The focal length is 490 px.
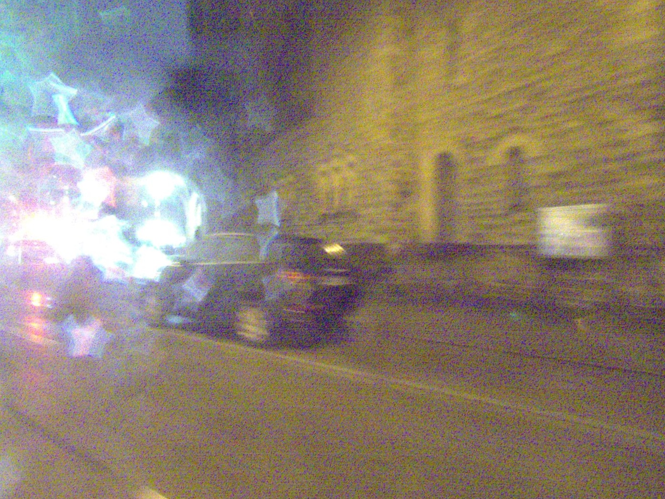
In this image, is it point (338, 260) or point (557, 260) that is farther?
point (557, 260)

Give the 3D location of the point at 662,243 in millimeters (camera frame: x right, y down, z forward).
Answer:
(5444, -109, 8640)

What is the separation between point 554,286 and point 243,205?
20.1 meters

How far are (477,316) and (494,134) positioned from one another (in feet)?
16.6

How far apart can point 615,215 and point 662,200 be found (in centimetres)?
76

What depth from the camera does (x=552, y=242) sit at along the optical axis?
10186 mm

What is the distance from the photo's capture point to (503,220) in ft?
38.4

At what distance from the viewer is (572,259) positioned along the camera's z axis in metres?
10.0

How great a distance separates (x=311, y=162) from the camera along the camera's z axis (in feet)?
61.2

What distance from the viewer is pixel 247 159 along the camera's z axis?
85.7 ft

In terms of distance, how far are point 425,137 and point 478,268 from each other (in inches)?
161

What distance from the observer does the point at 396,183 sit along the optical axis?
46.6ft

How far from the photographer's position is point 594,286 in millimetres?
9613

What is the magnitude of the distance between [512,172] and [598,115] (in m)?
2.44

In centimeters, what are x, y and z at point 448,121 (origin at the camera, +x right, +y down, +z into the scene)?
(307, -334, 1337)

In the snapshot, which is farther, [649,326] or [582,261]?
[582,261]

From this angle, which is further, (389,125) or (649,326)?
(389,125)

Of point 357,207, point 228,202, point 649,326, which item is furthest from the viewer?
point 228,202

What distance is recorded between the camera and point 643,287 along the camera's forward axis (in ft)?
29.1

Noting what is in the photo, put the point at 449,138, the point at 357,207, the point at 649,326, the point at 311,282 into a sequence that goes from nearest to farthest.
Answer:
the point at 311,282 → the point at 649,326 → the point at 449,138 → the point at 357,207

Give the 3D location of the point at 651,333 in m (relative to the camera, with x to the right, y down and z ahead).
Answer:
(4.41, 1.12, 7.27)

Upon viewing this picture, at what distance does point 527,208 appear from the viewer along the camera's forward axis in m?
11.2

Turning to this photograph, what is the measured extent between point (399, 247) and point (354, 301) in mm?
7435
